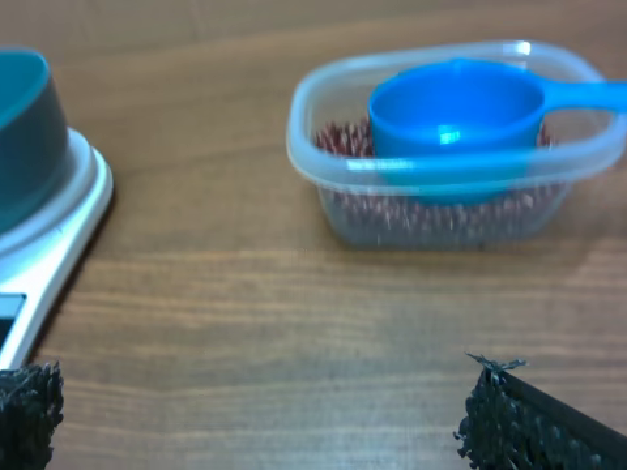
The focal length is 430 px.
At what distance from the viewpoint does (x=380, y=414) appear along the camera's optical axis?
0.189 meters

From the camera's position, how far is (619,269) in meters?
0.235

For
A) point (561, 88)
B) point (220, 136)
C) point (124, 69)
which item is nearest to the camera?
point (561, 88)

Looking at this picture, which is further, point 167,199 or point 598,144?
point 167,199

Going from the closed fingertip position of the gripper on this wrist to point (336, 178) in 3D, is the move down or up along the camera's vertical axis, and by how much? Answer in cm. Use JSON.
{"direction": "up", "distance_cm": 6.1}

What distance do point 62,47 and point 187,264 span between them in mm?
471

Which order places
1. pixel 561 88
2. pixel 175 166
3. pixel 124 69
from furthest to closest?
pixel 124 69 → pixel 175 166 → pixel 561 88

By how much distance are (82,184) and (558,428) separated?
291 millimetres

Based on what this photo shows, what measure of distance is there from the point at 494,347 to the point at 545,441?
0.458ft

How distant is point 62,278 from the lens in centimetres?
24.4

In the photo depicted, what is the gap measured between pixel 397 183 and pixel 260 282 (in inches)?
3.91

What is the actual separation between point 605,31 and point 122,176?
1.526 feet

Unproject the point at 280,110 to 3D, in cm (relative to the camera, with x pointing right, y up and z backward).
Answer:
(-3.1, 11.3, -38.3)

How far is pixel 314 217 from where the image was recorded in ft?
0.923

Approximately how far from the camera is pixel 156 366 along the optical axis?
0.696 feet

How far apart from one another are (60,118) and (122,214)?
0.079 meters

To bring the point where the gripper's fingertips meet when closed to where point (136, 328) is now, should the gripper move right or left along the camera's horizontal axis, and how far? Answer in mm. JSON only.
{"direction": "left", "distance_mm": 89}

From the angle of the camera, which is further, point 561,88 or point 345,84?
point 345,84

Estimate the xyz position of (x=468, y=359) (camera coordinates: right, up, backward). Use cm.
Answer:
(7.1, -5.8, -20.5)

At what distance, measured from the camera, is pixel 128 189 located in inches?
12.65

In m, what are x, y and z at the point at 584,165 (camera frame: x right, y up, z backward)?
(0.115, 0.030, -0.192)

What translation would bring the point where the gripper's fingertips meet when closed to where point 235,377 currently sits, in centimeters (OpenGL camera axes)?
(-2.8, -3.6, -11.1)

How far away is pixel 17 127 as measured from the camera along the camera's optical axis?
0.691 feet

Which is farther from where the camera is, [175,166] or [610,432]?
[175,166]

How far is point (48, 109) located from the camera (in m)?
0.233

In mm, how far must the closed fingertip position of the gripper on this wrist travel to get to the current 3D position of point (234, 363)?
124

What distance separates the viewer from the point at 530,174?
7.55 inches
